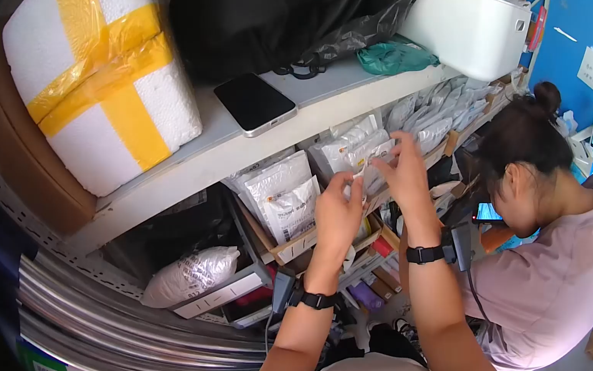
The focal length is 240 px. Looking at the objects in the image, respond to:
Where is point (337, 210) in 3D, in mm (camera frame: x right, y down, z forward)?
(60, 37, 343)

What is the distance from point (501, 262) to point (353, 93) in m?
0.340

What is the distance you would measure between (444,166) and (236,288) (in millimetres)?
726

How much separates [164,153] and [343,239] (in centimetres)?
26.8

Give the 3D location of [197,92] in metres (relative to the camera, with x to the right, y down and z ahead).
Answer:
(-0.161, -0.143, 0.331)

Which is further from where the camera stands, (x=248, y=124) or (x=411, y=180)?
(x=411, y=180)

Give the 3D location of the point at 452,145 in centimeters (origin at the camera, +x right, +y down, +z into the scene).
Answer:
(40.7, -10.1, 51.5)

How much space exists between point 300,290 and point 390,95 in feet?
1.079

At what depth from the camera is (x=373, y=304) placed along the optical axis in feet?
3.865

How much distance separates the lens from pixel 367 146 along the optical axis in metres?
0.402

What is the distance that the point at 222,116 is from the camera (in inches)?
11.13

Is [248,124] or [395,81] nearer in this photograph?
[248,124]

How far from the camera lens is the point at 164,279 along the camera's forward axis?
0.326 metres

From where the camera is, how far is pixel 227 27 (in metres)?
0.262

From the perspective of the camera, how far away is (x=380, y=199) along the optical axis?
45.3 centimetres

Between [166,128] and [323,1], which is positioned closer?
[166,128]

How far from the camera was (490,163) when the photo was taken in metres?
0.334

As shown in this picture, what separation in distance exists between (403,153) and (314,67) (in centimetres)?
19.4

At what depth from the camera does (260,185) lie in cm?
38.6

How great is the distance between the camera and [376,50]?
0.885ft

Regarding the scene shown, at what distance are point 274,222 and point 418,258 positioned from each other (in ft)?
0.778
